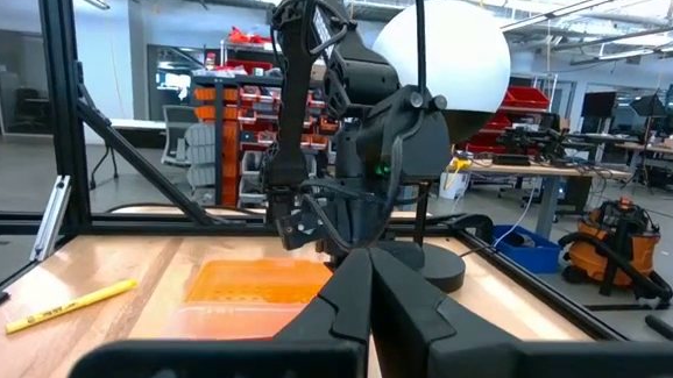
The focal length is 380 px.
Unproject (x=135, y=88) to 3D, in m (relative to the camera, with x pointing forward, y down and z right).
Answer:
(4.834, -1.297, -2.608)

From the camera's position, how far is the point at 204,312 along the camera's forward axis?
41.7 cm

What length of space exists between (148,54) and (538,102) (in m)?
4.69

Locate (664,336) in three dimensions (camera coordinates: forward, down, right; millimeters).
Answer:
(2127, 840, 1859)

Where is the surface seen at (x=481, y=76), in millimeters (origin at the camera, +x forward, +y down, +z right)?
(488, -145, 186)

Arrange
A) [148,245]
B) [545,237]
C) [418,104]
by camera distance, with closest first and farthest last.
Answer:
1. [418,104]
2. [148,245]
3. [545,237]

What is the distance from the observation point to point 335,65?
0.40 m

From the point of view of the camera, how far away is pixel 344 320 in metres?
0.06

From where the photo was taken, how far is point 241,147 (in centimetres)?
338.1

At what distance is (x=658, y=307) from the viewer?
2.45 metres

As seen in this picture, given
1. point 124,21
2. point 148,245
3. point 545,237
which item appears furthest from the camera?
point 124,21

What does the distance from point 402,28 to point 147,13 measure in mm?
5336

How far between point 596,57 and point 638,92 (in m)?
0.80

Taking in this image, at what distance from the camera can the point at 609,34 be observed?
513.2cm

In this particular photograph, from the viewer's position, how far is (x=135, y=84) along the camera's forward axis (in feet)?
15.85

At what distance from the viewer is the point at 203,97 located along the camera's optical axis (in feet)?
10.60

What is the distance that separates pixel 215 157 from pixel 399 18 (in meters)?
3.04

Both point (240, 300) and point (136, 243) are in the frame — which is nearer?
point (240, 300)

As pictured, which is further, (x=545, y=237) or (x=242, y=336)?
(x=545, y=237)

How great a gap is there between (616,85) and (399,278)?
6662 millimetres

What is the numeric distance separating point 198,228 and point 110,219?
0.594 feet

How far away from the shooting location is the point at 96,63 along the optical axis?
469.9 centimetres

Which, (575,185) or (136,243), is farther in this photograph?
(575,185)
